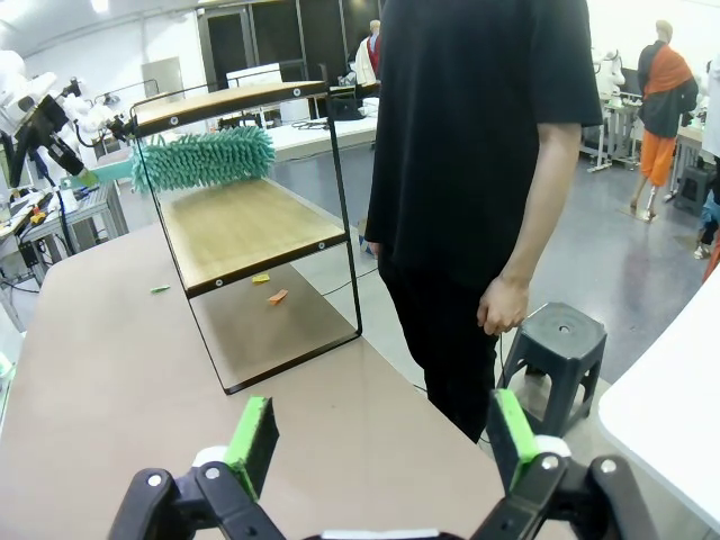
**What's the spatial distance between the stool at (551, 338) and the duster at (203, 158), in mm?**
1049 millimeters

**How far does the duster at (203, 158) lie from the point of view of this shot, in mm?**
714 millimeters

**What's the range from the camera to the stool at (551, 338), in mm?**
1122 millimeters

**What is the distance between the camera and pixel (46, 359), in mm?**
579 millimeters

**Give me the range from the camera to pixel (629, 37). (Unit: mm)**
3255 millimeters

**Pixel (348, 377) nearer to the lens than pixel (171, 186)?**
yes

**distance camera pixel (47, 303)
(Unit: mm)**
757 millimeters

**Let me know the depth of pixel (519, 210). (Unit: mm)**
561 millimeters

